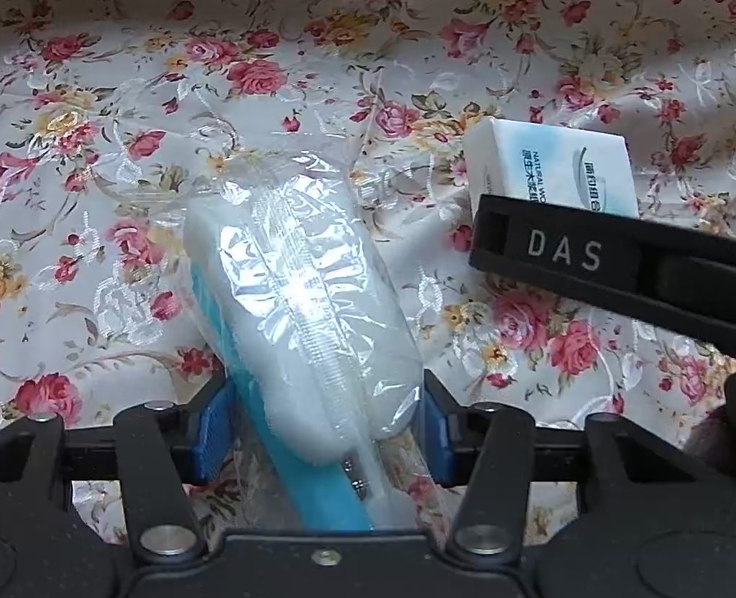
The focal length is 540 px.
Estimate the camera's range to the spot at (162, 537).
Roughly 6.1 cm from the viewpoint.
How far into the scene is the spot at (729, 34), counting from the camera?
I'd say 24.9 cm.
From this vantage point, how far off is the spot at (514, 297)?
Depth: 22.0 cm.
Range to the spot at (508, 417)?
Maybe 10.0 cm.
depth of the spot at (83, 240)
Around 18.4 cm.
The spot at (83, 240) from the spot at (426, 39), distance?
Close to 19.7 cm.
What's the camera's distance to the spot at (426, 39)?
25.9 cm from the camera.
